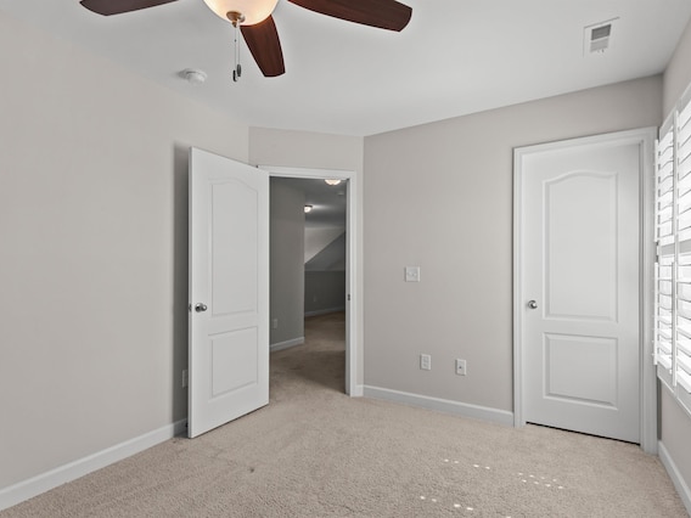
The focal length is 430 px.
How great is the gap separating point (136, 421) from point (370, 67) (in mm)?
2652

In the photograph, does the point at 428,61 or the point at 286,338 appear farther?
the point at 286,338

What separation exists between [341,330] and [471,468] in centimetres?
520

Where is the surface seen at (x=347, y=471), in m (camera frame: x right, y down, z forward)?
(0.01, 1.21, 2.45)

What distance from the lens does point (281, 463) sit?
100 inches

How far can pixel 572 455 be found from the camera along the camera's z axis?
264 cm

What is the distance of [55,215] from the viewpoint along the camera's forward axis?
2.28 m

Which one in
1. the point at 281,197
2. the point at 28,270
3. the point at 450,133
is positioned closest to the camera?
the point at 28,270

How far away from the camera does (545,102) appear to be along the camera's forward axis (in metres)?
3.07

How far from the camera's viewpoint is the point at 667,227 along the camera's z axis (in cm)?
236

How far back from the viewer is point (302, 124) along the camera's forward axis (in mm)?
3622

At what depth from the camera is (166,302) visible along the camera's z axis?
9.62 feet

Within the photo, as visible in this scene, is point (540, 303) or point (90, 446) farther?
point (540, 303)

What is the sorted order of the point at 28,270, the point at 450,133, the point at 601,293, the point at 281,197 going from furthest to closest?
the point at 281,197, the point at 450,133, the point at 601,293, the point at 28,270

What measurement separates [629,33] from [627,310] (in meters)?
1.66

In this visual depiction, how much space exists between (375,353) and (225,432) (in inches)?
55.9

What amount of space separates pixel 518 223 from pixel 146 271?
2616 millimetres

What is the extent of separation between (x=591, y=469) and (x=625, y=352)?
82 cm

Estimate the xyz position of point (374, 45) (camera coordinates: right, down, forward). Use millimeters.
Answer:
(157, -1169, 2348)

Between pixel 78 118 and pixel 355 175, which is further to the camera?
pixel 355 175

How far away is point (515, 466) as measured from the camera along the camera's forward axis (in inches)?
98.6

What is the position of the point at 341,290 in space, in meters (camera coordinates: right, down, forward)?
(-0.11, 0.79, 10.90)

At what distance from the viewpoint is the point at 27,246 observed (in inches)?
84.7
